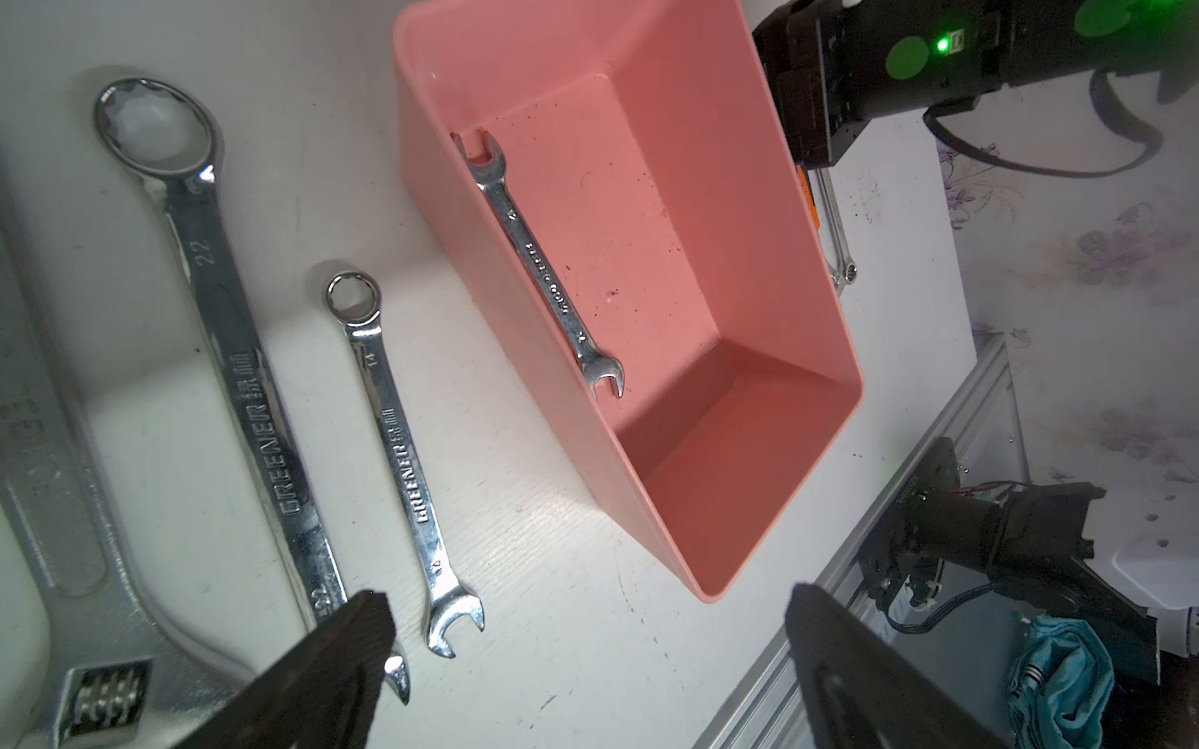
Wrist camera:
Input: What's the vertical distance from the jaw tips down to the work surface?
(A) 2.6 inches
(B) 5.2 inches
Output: (B) 5.2 inches
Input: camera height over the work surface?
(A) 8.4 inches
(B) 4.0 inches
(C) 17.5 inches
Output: (A) 8.4 inches
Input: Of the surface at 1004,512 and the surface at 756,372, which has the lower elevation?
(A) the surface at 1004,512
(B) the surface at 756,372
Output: (B) the surface at 756,372
